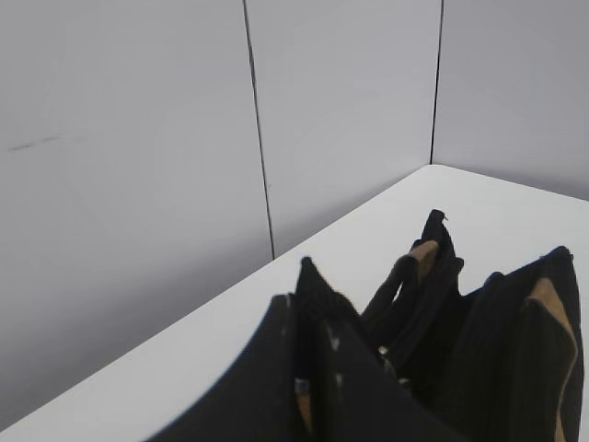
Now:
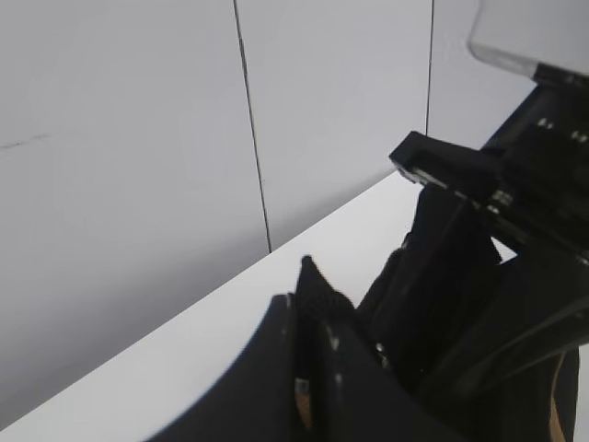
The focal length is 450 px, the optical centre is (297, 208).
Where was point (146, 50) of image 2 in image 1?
[155, 54]
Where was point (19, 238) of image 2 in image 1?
[23, 239]
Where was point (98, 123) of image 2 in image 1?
[104, 126]
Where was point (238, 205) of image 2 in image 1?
[243, 211]
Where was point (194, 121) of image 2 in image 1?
[201, 125]
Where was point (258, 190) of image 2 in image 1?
[263, 196]
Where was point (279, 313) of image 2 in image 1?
on the gripper
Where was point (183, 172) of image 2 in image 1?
[188, 177]
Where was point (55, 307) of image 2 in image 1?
[57, 309]
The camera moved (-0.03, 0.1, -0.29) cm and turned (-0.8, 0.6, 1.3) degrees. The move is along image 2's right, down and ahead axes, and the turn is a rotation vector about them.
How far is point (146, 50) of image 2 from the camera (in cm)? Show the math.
Same point in image 1: (155, 54)
Lens distortion: small
With the camera's turn undone = (155, 54) rotated by (0.8, -0.6, -1.3) degrees = (146, 50)
Parallax in x = 146 - 146 = 0 px, too small to triangulate
Estimated depth ≈ 46.3 cm
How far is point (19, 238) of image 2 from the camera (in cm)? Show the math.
Same point in image 1: (23, 239)
Lens distortion: small
With the camera's turn undone = (23, 239) rotated by (0.8, -0.6, -1.3) degrees = (17, 239)
Parallax in x = 17 - 19 = -2 px, too small to triangulate
Estimated depth ≈ 44.1 cm
